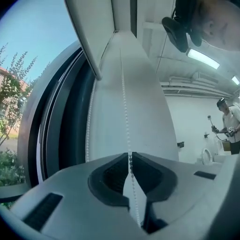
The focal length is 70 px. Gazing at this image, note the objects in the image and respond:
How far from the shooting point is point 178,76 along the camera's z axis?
1.38m

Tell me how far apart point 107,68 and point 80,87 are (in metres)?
0.14

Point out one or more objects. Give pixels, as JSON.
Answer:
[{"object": "chain", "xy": [126, 119]}]

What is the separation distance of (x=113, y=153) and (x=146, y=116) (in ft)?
0.37

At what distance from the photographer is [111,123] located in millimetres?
174

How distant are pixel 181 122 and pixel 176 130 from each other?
30.7cm

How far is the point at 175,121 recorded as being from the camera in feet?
4.91

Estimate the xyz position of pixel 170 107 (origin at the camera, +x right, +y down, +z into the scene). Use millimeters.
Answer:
(1390, -359, 1637)

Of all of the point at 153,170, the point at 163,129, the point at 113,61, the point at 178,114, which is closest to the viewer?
the point at 153,170

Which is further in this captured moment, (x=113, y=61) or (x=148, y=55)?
(x=148, y=55)

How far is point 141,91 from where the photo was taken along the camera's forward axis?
0.596ft

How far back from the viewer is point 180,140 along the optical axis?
1.33 m

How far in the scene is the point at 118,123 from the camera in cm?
17.0

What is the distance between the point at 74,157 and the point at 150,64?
37.9cm

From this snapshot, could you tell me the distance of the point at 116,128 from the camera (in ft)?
0.55

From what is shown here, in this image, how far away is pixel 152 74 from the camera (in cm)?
19.8

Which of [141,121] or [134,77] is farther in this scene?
[134,77]

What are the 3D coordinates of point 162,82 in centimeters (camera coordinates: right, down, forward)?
(96.6, -89.7, 136.6)
